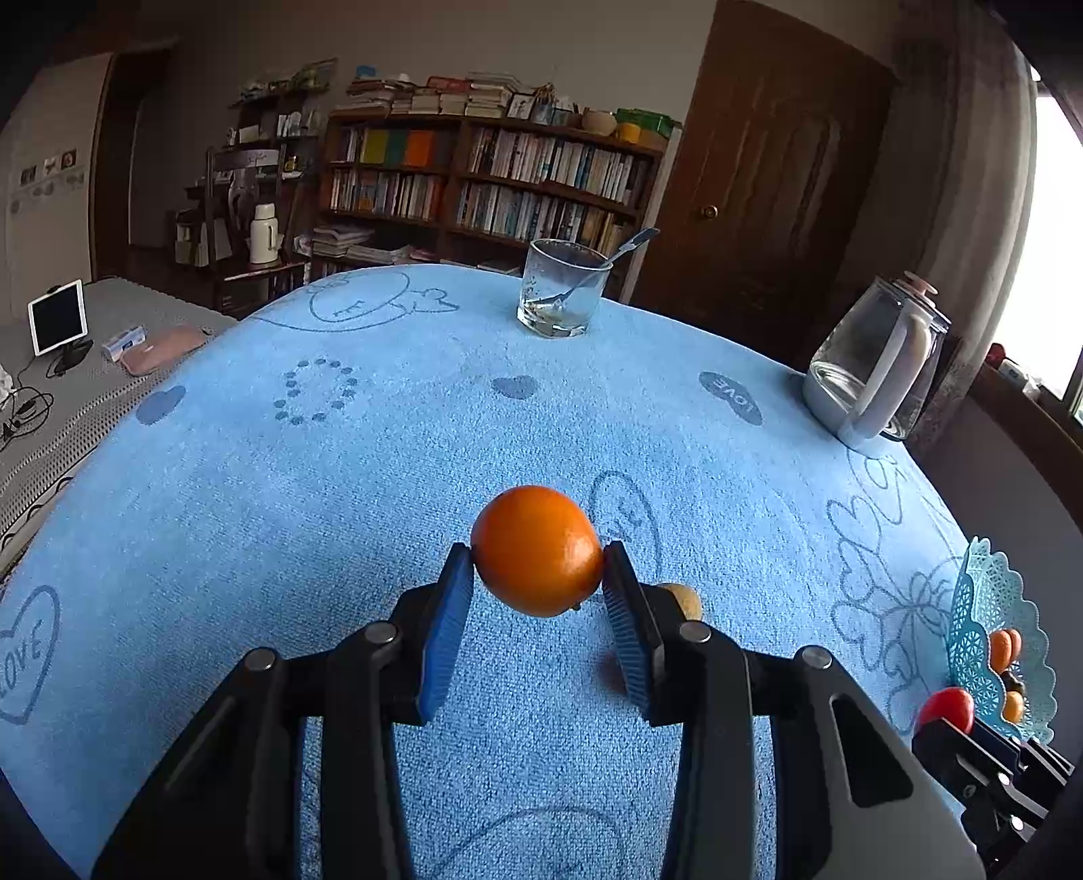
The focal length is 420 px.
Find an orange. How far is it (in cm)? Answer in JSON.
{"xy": [535, 548], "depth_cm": 11.0}
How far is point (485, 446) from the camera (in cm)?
22.4
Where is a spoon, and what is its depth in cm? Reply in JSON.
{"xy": [648, 233], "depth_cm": 28.6}
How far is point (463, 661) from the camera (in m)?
0.137
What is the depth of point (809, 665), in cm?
6.2
